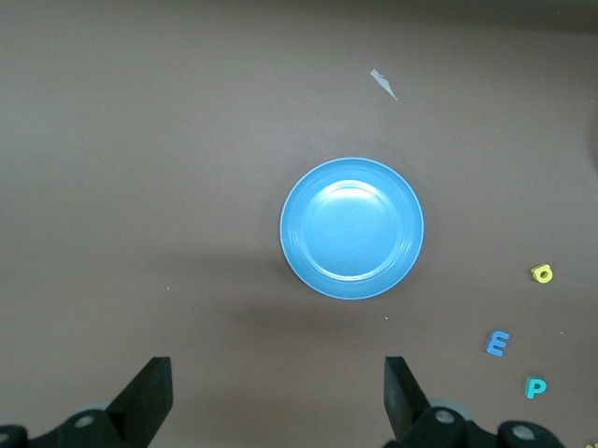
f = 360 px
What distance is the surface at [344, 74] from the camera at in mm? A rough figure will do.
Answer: 505 millimetres
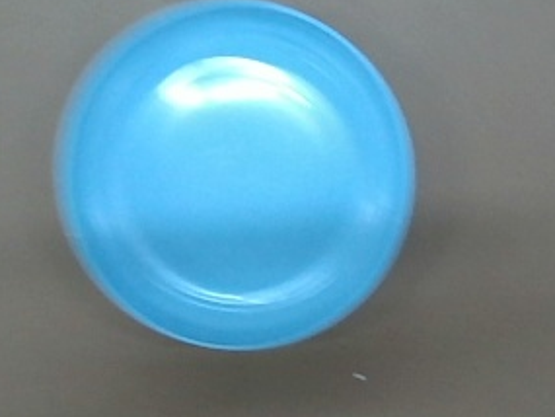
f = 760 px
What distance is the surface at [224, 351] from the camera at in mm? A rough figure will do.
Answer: 467 millimetres
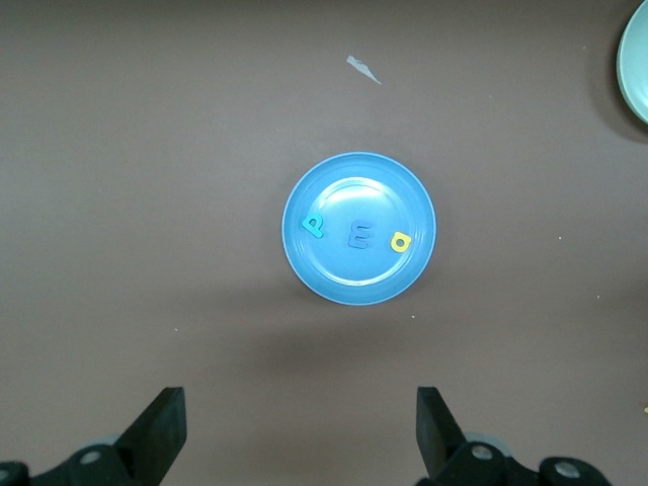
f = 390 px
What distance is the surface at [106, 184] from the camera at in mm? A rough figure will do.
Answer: 516 millimetres
